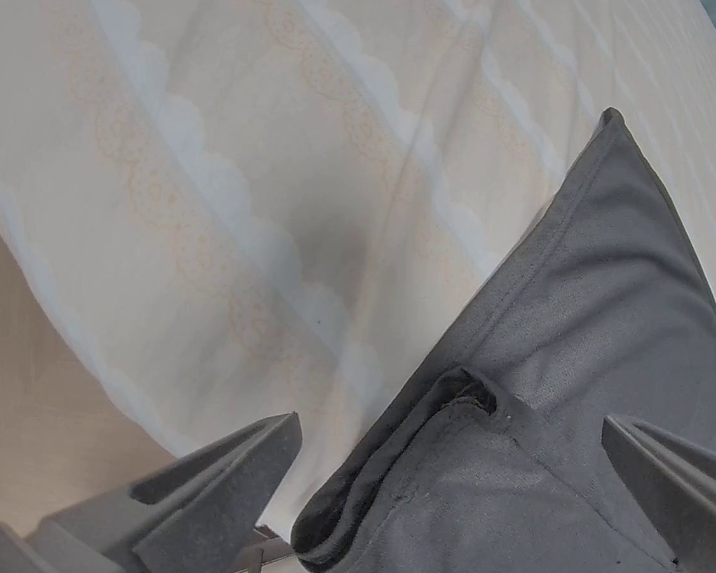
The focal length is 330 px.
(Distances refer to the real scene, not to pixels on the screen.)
Q: Between the point at (459, 60) and the point at (423, 155), what's the distance?
A: 6.2 centimetres
Q: I want to know how far the point at (464, 181) is from the camera.
A: Estimated at 14.0 centimetres.
Q: What depth would a depth sensor at the camera report for the point at (410, 246)?
A: It's 13.1 centimetres away.
Q: Along the viewing direction, how far away is the point at (459, 60)?
A: Maybe 13.8 centimetres.
Q: Camera distance of the point at (547, 514)?
A: About 13.7 centimetres from the camera.
Q: What's the spatial distance between the point at (464, 181) and the point at (565, 253)?
A: Approximately 7.0 centimetres.
Q: What's the z-distance of the point at (565, 253) from the camera?
A: Its depth is about 15.0 centimetres.
